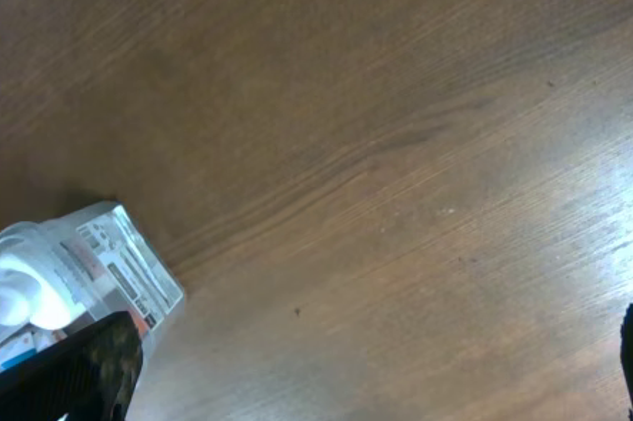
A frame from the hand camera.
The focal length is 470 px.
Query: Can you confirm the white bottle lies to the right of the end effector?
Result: Nope.
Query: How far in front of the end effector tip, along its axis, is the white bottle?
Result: The white bottle is 15.2 centimeters ahead.
